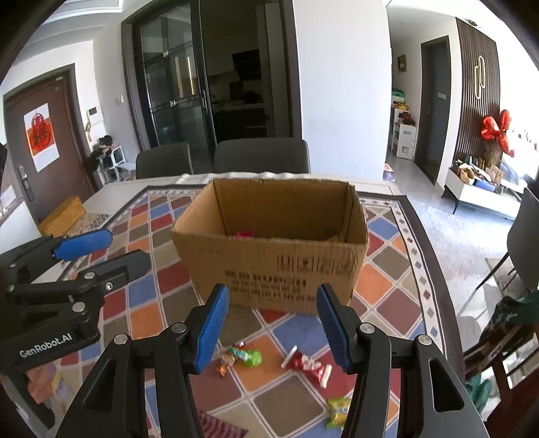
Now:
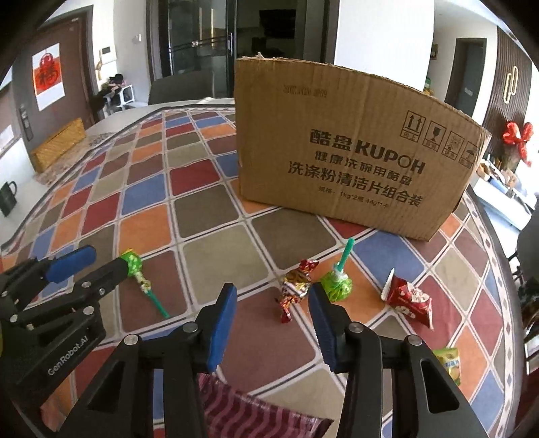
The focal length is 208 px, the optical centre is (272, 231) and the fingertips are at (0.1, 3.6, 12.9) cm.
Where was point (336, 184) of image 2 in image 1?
[252, 295]
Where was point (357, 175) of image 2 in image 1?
[262, 290]
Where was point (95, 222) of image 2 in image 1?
[111, 312]
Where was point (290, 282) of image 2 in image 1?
[226, 356]
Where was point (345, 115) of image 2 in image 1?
[238, 263]
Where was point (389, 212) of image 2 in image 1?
[296, 305]
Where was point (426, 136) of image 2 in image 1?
[298, 266]
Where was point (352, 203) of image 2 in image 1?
[268, 302]
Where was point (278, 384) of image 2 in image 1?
[219, 409]
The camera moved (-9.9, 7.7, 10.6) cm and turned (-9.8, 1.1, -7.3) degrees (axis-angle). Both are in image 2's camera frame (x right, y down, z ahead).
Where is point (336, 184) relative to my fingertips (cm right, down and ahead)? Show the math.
In image 1: (252, 295)
Lens distortion: small
Corrected for the turn = (252, 295) rotated by (9.8, -1.1, 7.3) degrees = (243, 255)
Parallax in x = 243 − 336 = -93 px
Pixels from centre = 243 − 272 = -29 px
Depth = (focal length × move right − pixels from centre × move ahead) ÷ parallax = (208 × (-9.9) − (-29) × 10.6) ÷ (-93) = (-2059.2 − (-307.4)) ÷ (-93) = -1751.8 ÷ (-93) = 18.8 cm
Right of the camera ≈ 6.1 cm
Down from the camera ≈ -4.5 cm
Offset = (right, down, depth) − fingertips = (6.1, -4.5, 18.8) − (0.1, 3.6, 12.9) = (6.0, -8.1, 5.9) cm
Would the fingertips close on that exact spot? no
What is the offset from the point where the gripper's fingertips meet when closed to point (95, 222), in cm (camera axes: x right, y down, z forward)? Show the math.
In image 1: (111, 312)
Lens distortion: too large to triangulate
Estimated depth ≈ 20.5 cm
Right of the camera ≈ -24.1 cm
Down from the camera ≈ -1.2 cm
Offset = (right, down, depth) − fingertips = (-24.1, -1.2, 20.5) − (0.1, 3.6, 12.9) = (-24.2, -4.8, 7.6) cm
Would the fingertips close on that exact spot? no
